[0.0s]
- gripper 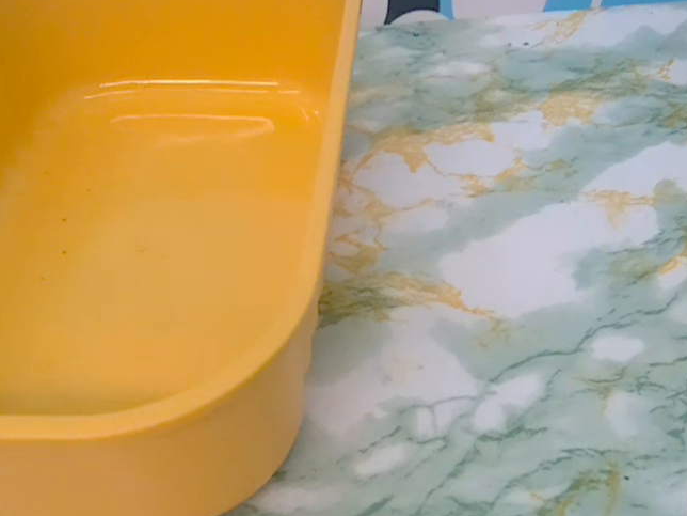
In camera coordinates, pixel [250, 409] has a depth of 16.3 centimetres.
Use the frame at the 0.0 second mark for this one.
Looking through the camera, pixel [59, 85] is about 34.7 centimetres away.
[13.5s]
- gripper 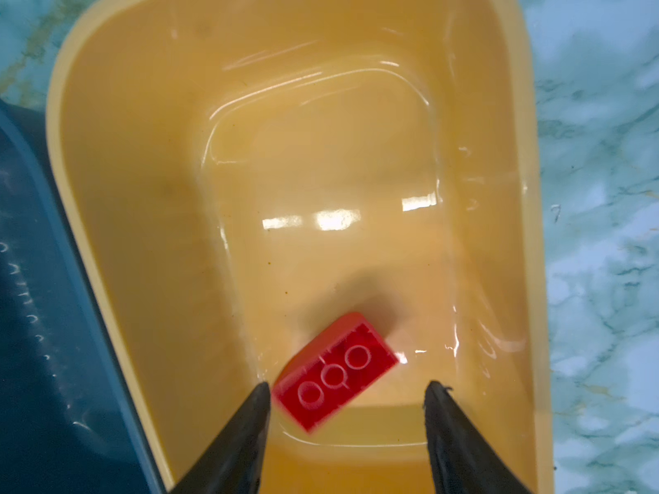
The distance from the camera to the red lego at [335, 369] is 14.0 centimetres.
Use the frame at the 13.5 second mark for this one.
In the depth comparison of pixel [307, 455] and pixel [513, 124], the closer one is pixel [513, 124].
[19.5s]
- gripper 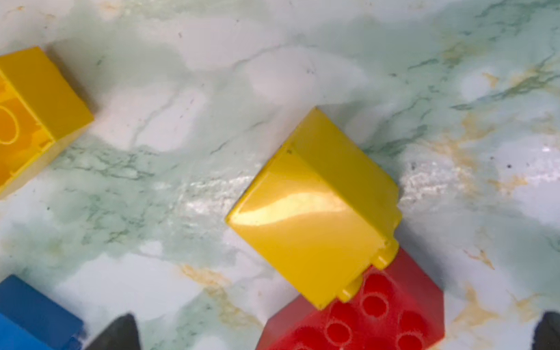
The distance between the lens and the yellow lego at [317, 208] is 13.0 centimetres.
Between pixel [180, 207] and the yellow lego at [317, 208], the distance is 7.3 centimetres.
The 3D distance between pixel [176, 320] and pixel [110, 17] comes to 11.8 centimetres.
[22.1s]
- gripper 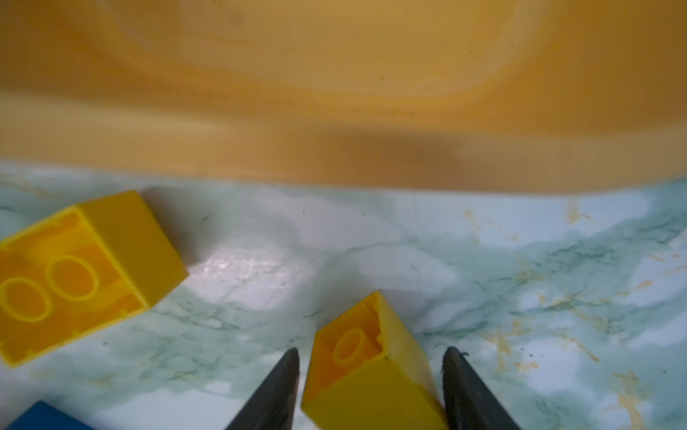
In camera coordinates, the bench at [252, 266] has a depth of 10.1 centimetres.
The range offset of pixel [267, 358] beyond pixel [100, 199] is 3.4 centimetres.
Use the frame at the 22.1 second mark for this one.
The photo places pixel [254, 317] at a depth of 10.7 centimetres.
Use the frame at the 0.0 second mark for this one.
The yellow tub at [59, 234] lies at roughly 29.2 centimetres from the camera.
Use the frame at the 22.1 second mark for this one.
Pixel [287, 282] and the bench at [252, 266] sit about 1.5 centimetres from each other.
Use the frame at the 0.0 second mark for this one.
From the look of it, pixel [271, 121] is 34.4 centimetres from the camera.
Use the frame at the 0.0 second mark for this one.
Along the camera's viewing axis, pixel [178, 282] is 26.9 centimetres out.
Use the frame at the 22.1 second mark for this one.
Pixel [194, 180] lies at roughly 9.4 centimetres from the camera.
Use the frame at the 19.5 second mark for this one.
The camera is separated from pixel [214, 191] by 17.7 centimetres.
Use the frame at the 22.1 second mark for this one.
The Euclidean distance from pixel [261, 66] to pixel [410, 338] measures 10.2 centimetres.
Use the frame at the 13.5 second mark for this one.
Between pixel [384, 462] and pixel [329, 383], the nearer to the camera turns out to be pixel [329, 383].
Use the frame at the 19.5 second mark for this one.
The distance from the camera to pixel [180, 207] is 18.5 centimetres.
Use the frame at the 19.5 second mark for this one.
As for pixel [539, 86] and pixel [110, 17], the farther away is pixel [110, 17].
